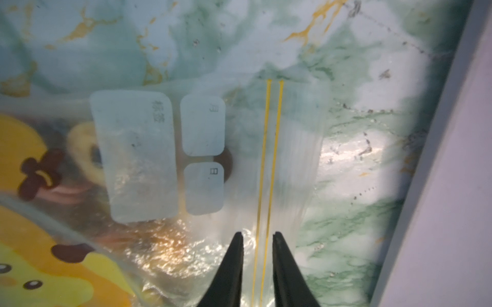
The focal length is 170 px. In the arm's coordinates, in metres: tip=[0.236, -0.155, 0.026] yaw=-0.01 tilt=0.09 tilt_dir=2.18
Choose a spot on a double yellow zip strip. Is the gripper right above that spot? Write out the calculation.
Double yellow zip strip: pixel (269, 81)
Going straight down, the gripper lands at: (254, 227)
Error right in the image: about 0.006 m
Error up in the image: about 0.077 m
Image right, in the arm's axes = (cos(yaw), sin(yaw)) = (cos(-0.01), sin(-0.01)) = (1.000, -0.010)
Image up, in the arm's axes = (-sin(yaw), cos(yaw)) = (0.010, 1.000)
Move = error right * image right + error up * image up = 0.006 * (1.000, -0.010) + 0.077 * (0.010, 1.000) = (0.007, 0.077) m
New position = tip + move = (0.236, -0.155) + (0.007, 0.077) = (0.243, -0.078) m
Distance to move = sqrt(0.007^2 + 0.077^2) = 0.077 m
Lined up (within 0.02 m)? 0.077 >= 0.02, so no
